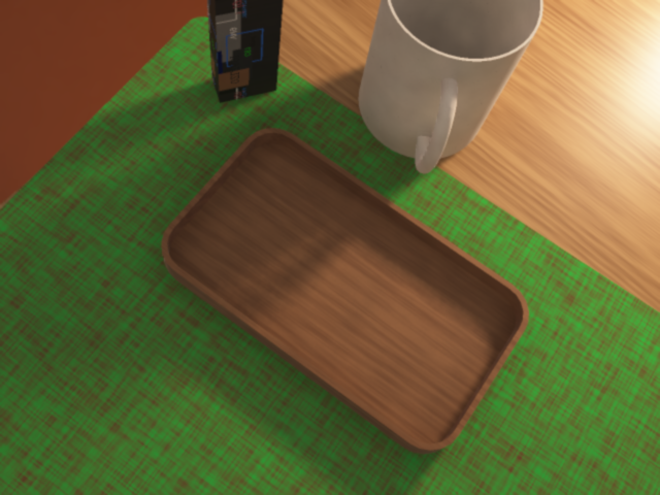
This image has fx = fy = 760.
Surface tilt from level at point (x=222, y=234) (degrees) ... 0 deg
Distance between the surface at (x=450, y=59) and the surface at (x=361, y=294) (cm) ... 16 cm
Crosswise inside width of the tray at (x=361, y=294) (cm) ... 12 cm
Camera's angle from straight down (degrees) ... 23 deg
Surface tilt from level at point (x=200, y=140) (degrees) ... 0 deg
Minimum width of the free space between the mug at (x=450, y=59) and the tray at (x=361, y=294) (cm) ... 3 cm
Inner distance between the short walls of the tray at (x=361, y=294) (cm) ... 22 cm
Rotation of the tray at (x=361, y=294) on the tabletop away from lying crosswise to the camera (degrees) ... 35 deg
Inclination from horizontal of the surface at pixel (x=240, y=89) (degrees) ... 90 deg
